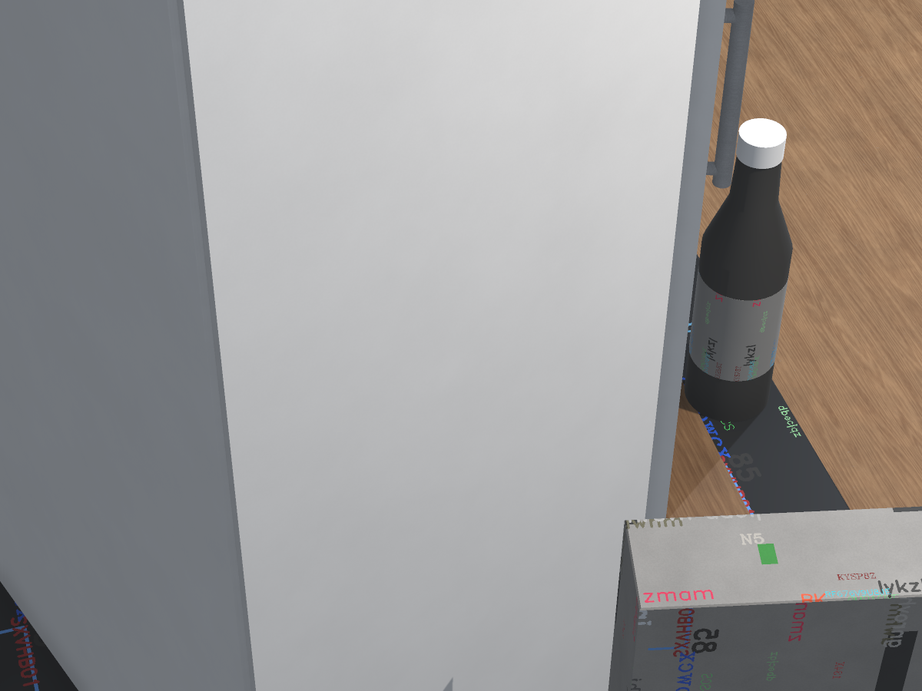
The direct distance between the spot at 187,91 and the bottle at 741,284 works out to 68.3 cm.
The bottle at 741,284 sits 132.1 cm from the camera.
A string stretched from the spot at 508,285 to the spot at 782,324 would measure 154.6 cm.
